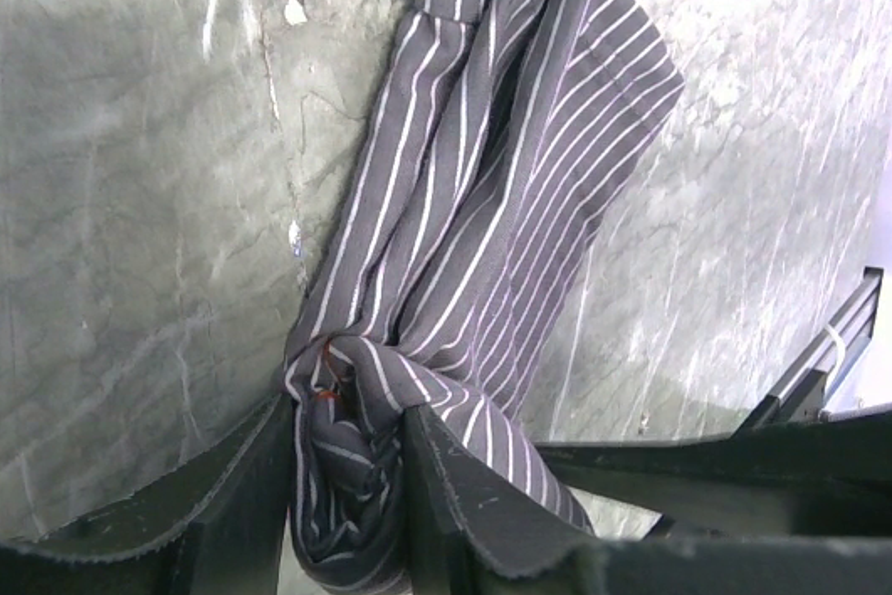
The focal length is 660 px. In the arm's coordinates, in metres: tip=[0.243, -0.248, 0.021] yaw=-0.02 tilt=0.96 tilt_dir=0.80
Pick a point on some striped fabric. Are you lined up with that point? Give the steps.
Striped fabric: pixel (529, 88)
Spot straight below the gripper: (346, 410)
Gap right in the image ~ 0.057 m
Gap up in the image ~ 0.073 m
Image right, in the arm's axes = (cos(yaw), sin(yaw)) = (cos(-0.02), sin(-0.02)) = (1.000, -0.020)
Image up, in the arm's axes = (-sin(yaw), cos(yaw)) = (0.020, 1.000)
Move = gap right * image right + gap up * image up = 0.057 * (1.000, -0.020) + 0.073 * (0.020, 1.000) = (0.058, 0.072) m
Target = tip + move = (0.243, -0.248) + (0.058, 0.072) = (0.301, -0.176) m
Length of the move = sqrt(0.058**2 + 0.072**2) = 0.092 m
Lined up (within 0.02 m)? 0.092 >= 0.02, so no
